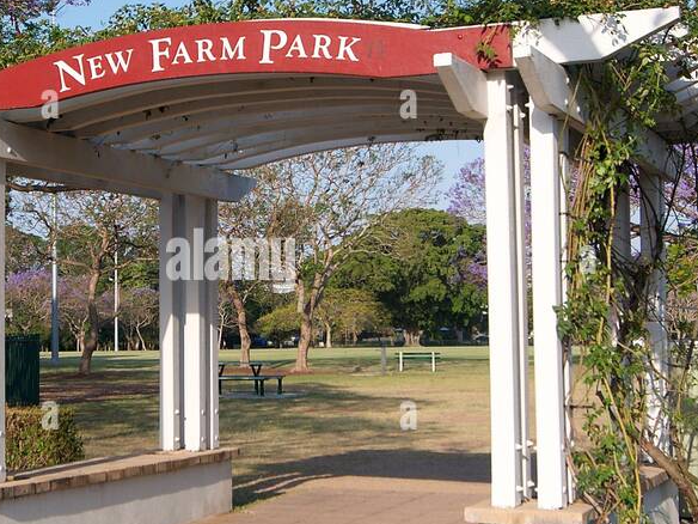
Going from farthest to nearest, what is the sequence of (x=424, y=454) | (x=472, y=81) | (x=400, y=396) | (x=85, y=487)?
(x=400, y=396) → (x=424, y=454) → (x=85, y=487) → (x=472, y=81)

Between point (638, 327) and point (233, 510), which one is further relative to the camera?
point (233, 510)

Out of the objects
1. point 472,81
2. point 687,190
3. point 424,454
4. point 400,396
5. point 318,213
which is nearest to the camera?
point 472,81

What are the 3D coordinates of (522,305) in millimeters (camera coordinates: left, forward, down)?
(-1047, 8092, 267)

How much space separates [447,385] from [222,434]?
57.5 feet

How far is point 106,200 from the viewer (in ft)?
127

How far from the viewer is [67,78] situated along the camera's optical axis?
897cm

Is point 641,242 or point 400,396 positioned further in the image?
point 400,396

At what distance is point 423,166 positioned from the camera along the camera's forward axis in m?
41.3

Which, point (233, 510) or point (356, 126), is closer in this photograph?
point (356, 126)

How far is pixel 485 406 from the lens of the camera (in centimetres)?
3004

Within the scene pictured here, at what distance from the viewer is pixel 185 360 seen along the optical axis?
1182 centimetres

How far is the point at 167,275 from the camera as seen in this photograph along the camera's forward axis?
1170cm

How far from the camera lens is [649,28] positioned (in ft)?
25.0

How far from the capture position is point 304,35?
837 centimetres

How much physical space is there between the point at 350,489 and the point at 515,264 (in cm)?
674

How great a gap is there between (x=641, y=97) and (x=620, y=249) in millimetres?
1957

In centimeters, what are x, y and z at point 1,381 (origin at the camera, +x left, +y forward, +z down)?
(255, 945, 87)

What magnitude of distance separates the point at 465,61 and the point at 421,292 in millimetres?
71797

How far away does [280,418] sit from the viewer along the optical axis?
26327 mm

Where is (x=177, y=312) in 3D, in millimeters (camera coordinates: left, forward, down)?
(1546, 11767, 457)

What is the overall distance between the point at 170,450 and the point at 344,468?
5.43 metres

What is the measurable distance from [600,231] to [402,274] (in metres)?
71.2
